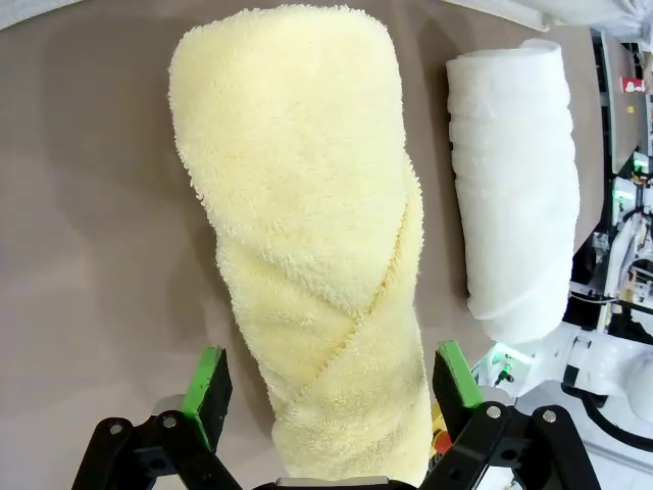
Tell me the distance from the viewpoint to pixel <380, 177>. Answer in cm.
11.7 cm

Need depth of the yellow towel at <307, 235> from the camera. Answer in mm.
110 mm

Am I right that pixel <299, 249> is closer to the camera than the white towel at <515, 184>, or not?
Yes

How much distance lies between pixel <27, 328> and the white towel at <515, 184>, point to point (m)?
0.264 m

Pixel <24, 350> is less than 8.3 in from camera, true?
Yes

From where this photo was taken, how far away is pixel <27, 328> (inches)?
4.5 in

